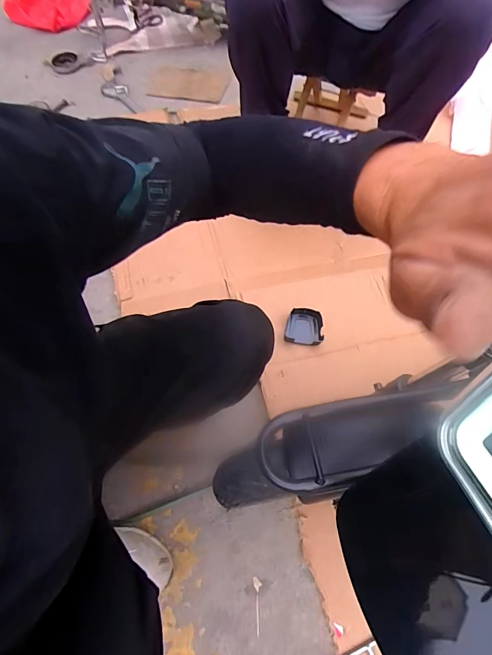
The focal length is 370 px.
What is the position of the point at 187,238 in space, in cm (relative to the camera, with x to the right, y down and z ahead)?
(-15.0, -22.7, 93.6)

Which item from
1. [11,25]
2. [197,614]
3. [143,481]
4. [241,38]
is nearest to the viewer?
[197,614]

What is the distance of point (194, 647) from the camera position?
2.059ft

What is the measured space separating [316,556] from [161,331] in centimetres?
50.6

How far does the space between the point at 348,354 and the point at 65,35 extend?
73.47 inches

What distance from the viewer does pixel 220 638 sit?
2.083 ft

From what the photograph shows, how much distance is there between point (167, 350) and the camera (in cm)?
49.4

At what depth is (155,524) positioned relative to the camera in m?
0.71

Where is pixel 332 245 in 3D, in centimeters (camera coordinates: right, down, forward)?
(23.7, -22.3, 100.3)

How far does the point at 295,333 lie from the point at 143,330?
41.3cm

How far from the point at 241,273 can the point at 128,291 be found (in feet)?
1.00

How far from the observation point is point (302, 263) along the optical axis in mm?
1009

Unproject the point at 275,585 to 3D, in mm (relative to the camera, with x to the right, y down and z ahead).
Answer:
(54, 468, 664)

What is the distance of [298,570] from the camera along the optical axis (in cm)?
66.8

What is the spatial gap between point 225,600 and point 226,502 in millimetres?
307

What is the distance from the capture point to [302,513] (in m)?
0.70

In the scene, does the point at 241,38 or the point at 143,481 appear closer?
the point at 143,481

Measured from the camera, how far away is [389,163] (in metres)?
0.19

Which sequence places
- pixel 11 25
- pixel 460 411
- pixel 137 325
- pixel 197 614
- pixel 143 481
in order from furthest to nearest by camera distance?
1. pixel 11 25
2. pixel 143 481
3. pixel 197 614
4. pixel 137 325
5. pixel 460 411

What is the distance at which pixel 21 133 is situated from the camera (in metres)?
0.21

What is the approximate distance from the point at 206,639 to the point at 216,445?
1.067ft

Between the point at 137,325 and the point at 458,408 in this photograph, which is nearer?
the point at 458,408
